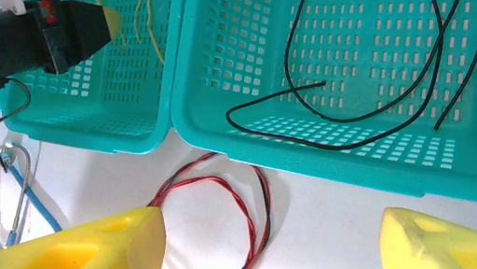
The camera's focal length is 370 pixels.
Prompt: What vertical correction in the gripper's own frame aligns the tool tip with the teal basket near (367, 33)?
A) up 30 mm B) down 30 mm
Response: B) down 30 mm

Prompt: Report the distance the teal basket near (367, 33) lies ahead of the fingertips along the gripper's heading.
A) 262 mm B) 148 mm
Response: A) 262 mm

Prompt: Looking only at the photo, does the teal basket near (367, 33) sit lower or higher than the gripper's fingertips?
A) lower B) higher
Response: B) higher

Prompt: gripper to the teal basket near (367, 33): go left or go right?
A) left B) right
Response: B) right

